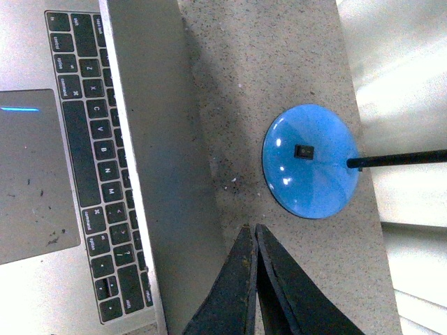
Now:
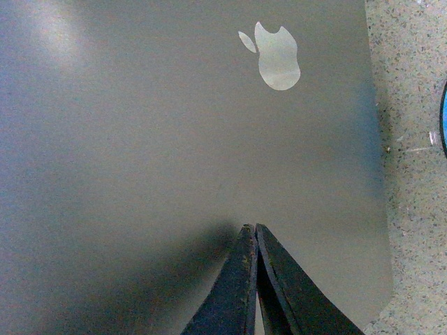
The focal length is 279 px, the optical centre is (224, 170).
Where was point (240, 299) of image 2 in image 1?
on the gripper
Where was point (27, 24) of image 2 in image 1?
out of view
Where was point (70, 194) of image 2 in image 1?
out of view
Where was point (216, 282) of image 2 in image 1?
on the gripper
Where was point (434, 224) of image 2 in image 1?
hidden
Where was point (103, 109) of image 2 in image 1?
out of view
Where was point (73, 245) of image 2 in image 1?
out of view
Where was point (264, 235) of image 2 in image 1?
on the gripper
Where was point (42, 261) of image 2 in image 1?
out of view
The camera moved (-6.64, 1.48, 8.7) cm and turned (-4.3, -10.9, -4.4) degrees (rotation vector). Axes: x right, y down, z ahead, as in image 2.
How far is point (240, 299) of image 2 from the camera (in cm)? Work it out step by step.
In image 1: it moves with the camera, so can't triangulate
Estimated depth: about 6.4 cm
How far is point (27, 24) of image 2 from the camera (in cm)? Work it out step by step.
In image 1: out of view, so can't triangulate
Estimated depth: about 7.1 cm
